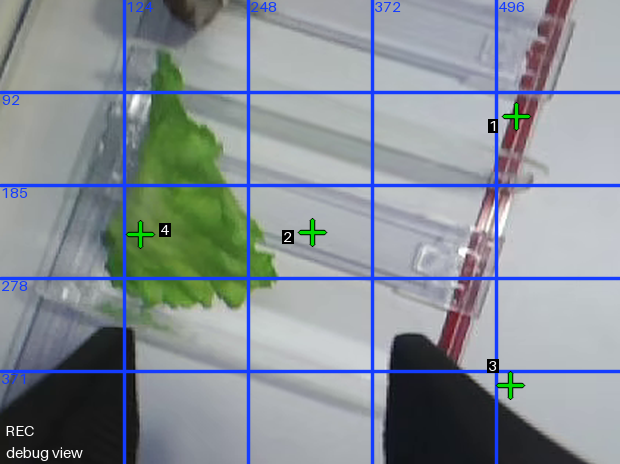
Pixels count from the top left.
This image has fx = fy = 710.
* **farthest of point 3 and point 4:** Point 3.
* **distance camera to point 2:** 0.323 m.
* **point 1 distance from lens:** 0.329 m.
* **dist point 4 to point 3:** 0.172 m.
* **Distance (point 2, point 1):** 0.106 m.
